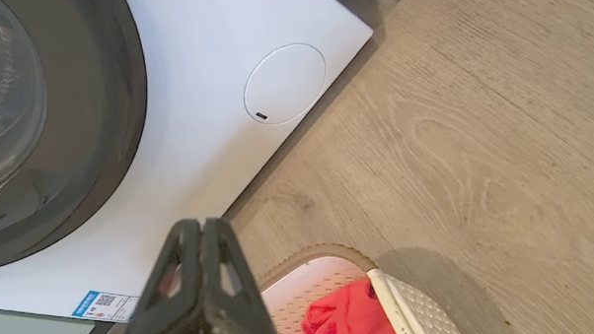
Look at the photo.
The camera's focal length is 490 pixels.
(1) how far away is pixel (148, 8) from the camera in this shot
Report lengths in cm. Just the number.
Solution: 46.7
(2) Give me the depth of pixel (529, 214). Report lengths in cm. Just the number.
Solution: 48.7
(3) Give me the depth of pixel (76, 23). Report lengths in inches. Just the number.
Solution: 16.1
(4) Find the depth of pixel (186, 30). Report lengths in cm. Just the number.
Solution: 50.3
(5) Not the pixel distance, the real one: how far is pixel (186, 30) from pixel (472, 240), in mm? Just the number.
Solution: 354
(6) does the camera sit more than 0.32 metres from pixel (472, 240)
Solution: Yes.
